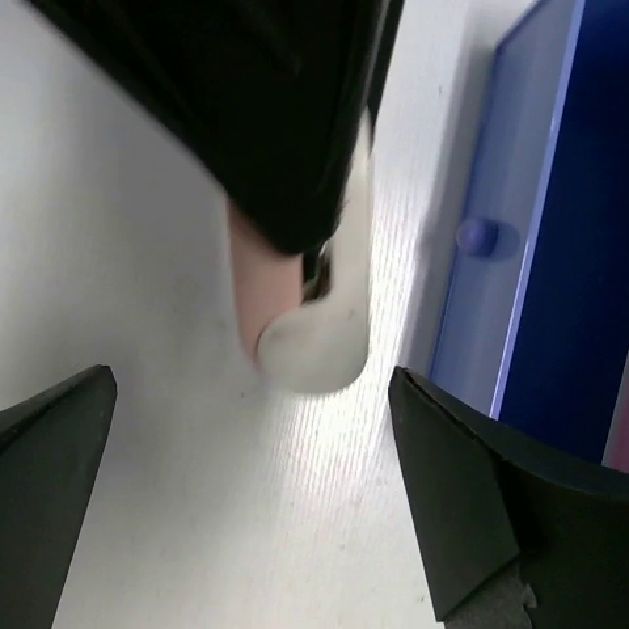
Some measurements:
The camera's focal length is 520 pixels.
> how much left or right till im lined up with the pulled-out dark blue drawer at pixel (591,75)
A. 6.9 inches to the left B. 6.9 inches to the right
B. 6.9 inches to the right
